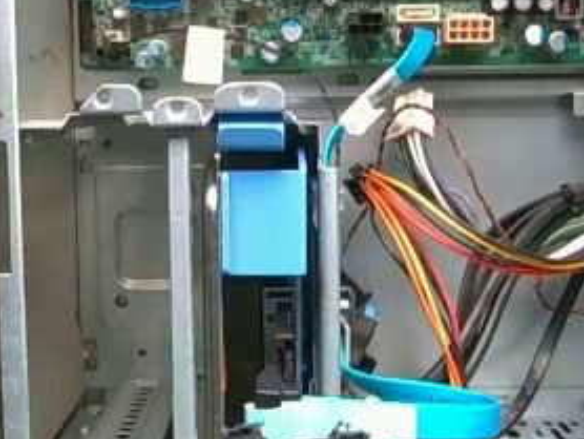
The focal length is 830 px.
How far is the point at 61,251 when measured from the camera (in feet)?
1.11

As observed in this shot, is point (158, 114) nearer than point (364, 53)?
Yes

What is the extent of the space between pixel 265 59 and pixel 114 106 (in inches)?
5.85

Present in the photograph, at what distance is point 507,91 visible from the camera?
0.36 m

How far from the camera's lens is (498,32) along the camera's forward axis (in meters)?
0.35

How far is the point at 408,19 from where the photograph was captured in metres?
0.34

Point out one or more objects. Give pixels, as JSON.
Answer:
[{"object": "blue flat cable", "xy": [410, 414]}]

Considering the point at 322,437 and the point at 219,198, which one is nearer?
the point at 322,437

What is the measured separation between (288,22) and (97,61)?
83mm

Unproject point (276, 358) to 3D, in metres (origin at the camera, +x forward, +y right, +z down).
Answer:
(0.220, -0.004, 0.036)

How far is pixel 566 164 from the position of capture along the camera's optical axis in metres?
0.37

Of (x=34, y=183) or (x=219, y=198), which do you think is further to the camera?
(x=34, y=183)

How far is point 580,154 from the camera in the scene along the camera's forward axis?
1.204 feet

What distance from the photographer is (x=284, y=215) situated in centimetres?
21.1

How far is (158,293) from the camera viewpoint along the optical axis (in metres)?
0.37

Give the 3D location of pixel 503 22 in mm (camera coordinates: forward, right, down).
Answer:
(344, 87, -82)

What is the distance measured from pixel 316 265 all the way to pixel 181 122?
53 millimetres

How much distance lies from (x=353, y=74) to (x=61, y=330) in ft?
0.53
